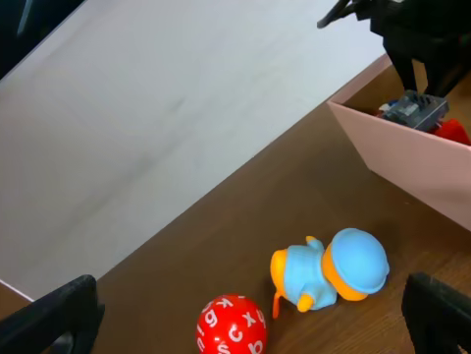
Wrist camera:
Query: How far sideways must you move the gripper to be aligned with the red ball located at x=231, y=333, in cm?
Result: 1.9 cm left.
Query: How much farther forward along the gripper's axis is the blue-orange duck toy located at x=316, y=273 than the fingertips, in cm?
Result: 14.1 cm.
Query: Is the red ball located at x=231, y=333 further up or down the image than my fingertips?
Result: Down.
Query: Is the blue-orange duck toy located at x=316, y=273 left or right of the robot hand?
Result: Right.
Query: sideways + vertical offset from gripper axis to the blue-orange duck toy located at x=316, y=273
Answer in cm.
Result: 5.4 cm right / 12.4 cm down.
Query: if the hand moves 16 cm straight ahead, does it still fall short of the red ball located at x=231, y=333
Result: No.
